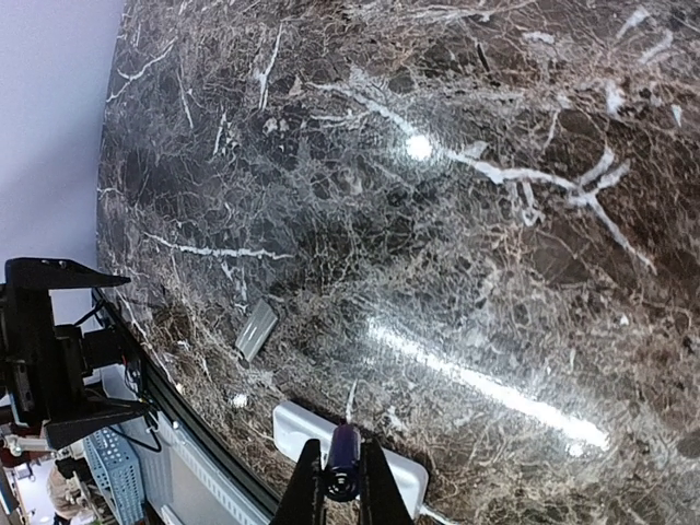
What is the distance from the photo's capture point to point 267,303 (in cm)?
28.6

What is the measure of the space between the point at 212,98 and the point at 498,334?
30.4 centimetres

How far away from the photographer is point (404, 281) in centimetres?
20.9

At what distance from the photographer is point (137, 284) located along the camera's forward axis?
47.7 cm

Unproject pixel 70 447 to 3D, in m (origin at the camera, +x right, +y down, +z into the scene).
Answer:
(-1.004, 0.687, 1.028)

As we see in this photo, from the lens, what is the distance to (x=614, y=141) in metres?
0.129

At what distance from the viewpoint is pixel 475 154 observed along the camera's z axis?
0.173m

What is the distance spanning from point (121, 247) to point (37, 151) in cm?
27.3

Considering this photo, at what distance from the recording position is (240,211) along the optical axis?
0.297 metres

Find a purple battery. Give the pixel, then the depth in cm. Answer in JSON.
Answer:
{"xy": [346, 451], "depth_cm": 9.9}

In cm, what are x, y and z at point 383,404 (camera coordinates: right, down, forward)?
(2.8, 9.0, 22.8)

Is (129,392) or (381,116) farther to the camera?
(129,392)

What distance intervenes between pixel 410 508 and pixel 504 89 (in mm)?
246

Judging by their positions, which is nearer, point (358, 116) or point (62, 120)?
point (358, 116)

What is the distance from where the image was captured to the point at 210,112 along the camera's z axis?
1.027ft

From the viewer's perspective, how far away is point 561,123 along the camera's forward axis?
0.143m

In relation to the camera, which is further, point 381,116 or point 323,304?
point 323,304

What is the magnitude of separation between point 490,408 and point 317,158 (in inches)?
7.28
